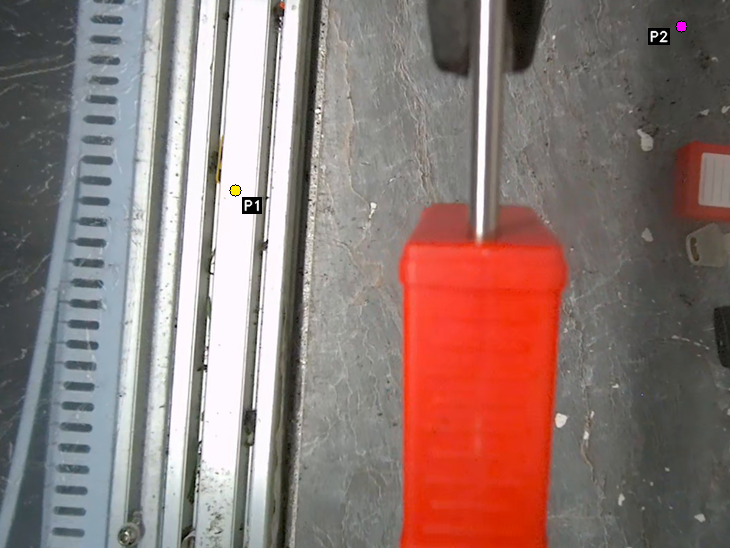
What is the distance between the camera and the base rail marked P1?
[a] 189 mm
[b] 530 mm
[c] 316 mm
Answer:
[c]
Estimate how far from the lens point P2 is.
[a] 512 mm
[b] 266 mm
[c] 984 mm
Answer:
[b]
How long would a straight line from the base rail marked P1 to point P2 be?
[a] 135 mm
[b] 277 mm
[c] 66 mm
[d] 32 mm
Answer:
[b]
